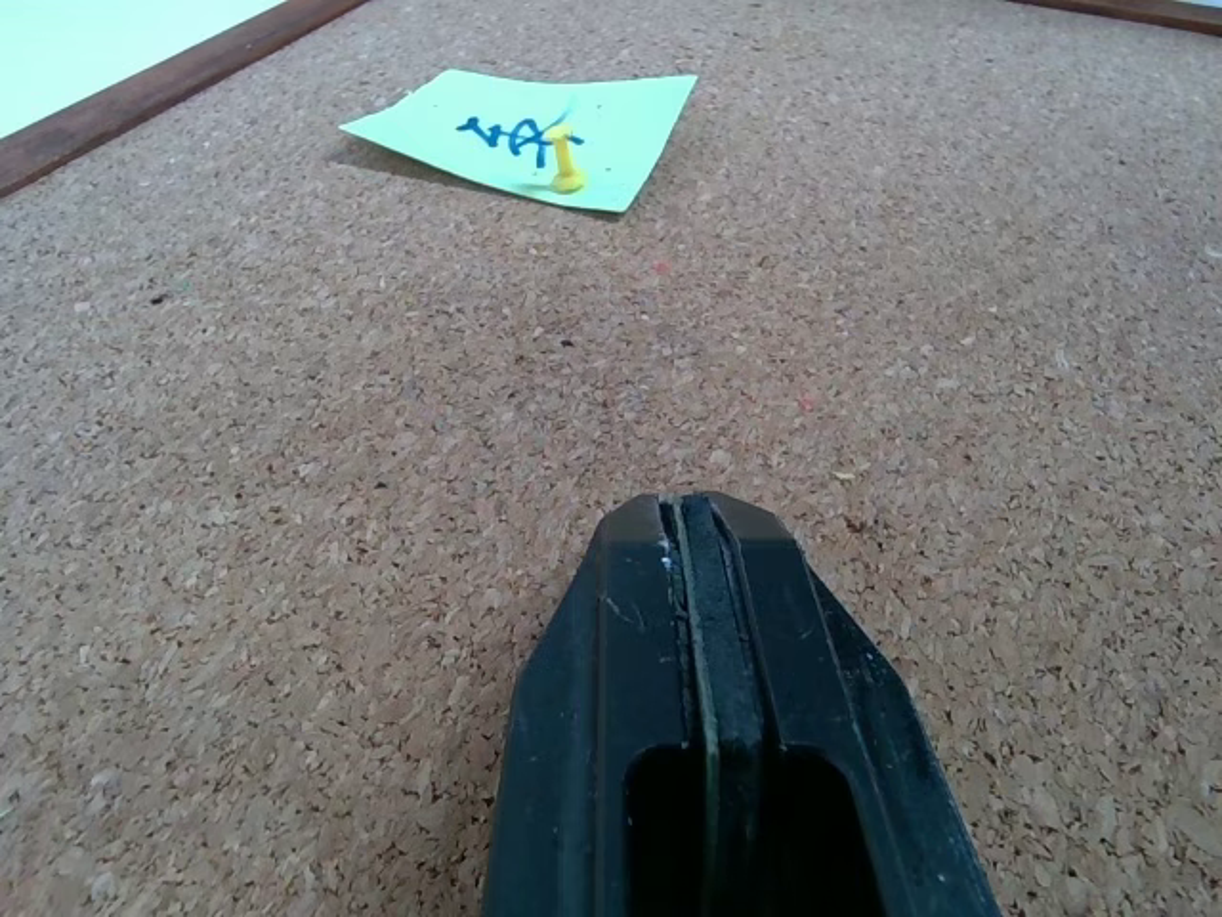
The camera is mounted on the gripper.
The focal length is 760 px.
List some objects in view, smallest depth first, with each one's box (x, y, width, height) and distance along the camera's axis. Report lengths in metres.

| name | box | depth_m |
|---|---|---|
| yellow push pin | [544, 124, 42, 71] | 0.172 |
| green paper note | [342, 71, 353, 141] | 0.186 |

